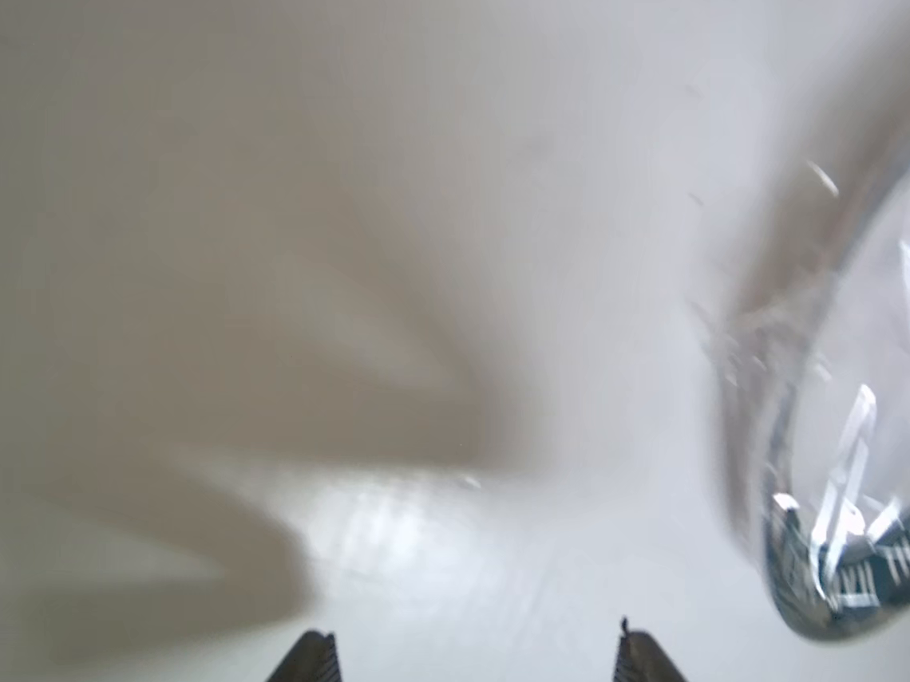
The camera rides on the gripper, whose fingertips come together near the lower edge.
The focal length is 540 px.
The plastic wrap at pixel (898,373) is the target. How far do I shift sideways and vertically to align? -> It needs 13.5 centimetres right and 0.6 centimetres up.
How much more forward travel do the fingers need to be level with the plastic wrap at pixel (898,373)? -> The plastic wrap at pixel (898,373) is 8.9 centimetres ahead.
